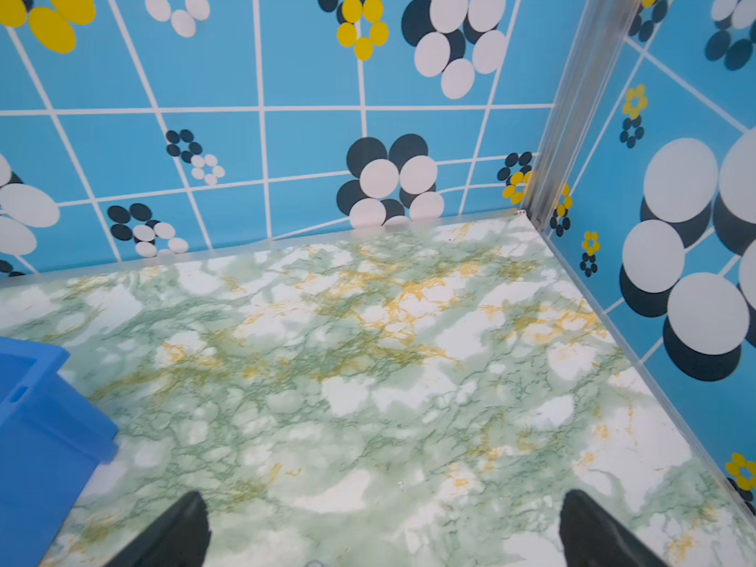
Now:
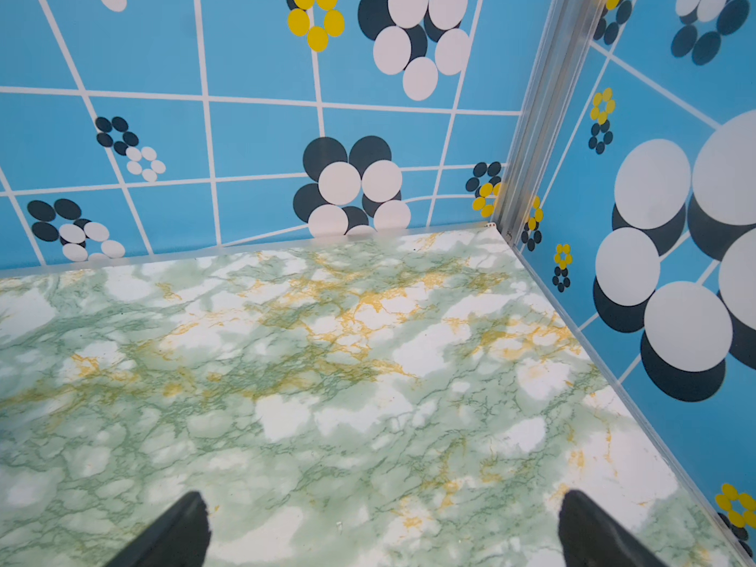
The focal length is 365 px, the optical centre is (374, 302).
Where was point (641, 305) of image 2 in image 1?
[665, 293]
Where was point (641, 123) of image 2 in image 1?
[672, 121]
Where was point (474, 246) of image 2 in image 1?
[505, 235]
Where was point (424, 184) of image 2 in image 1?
[458, 175]
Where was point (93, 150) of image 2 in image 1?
[163, 160]
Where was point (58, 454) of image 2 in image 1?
[167, 426]
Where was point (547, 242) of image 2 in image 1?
[575, 228]
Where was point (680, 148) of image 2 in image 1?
[709, 148]
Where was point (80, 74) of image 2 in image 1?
[154, 94]
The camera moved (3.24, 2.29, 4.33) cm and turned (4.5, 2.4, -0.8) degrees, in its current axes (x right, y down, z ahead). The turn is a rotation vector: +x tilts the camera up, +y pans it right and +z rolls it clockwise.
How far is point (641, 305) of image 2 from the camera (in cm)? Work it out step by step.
Same point in image 1: (665, 293)
Lens distortion: small
With the camera's turn undone = (665, 293) rotated by (-4.5, -2.4, 0.8) degrees = (641, 325)
Disparity in y = 325 - 305 = 20 px
Pixels from centre = 325 - 302 = 23 px
Depth = (focal length * move down - pixels from centre * move ahead) / disparity = (365 * 2.29 - 23 * 4.33) / 20 = (835.85 - 99.59) / 20 = 736.26 / 20 = 36.8 cm
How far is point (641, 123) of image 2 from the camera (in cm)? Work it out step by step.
Same point in image 1: (672, 121)
Lens distortion: small, but non-square pixels can throw off triangulation
Depth ~ 34.6 cm
